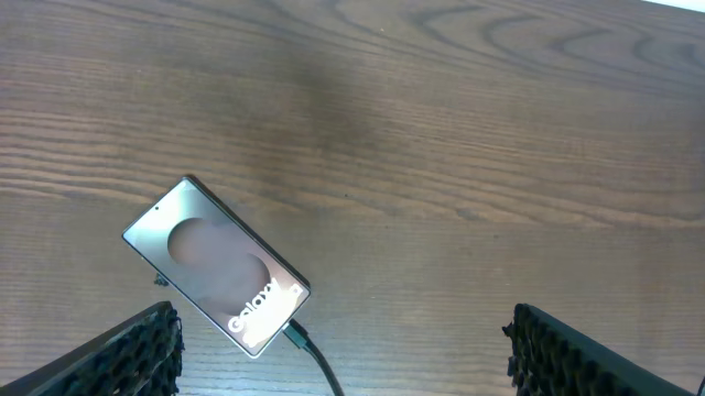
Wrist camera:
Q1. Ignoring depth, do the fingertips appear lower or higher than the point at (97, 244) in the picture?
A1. In the picture, the fingertips appear lower than the point at (97, 244).

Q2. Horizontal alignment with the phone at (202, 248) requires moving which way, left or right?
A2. The phone at (202, 248)? left.

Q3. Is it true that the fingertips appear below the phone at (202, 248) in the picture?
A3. Yes.

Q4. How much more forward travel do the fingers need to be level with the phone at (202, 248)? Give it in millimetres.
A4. Looks like 204 mm.

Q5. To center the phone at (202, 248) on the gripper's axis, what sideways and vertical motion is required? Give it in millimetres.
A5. It's 141 mm left and 114 mm down in the gripper's frame.

